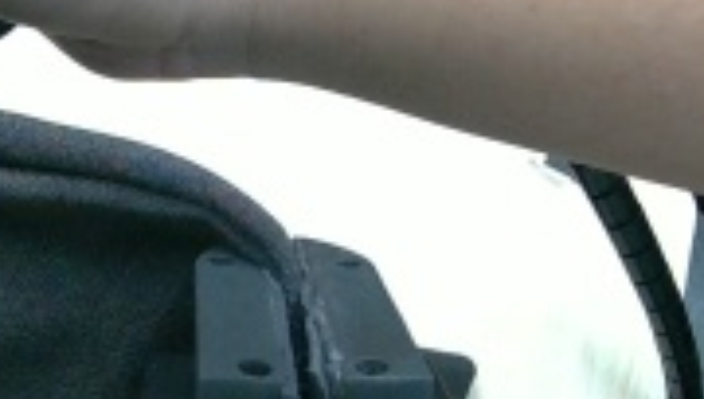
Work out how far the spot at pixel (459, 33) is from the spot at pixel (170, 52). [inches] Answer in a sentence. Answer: The estimated distance from the spot at pixel (170, 52) to the spot at pixel (459, 33) is 2.2 in.
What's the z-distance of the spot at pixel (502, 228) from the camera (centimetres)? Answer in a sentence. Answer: The depth of the spot at pixel (502, 228) is 38.6 cm.
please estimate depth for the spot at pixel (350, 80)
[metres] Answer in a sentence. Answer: Along the camera's viewing axis, the spot at pixel (350, 80) is 0.174 m out.
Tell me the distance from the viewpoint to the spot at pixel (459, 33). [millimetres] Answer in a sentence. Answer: The spot at pixel (459, 33) is at a depth of 161 mm.
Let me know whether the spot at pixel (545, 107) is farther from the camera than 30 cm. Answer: No.
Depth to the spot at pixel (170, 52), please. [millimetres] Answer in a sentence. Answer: The camera sees the spot at pixel (170, 52) at a depth of 171 mm.
